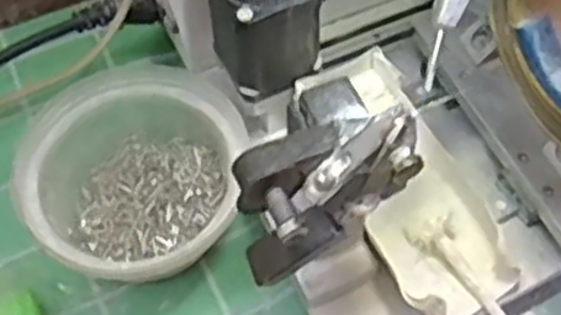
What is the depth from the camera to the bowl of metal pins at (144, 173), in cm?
38.7
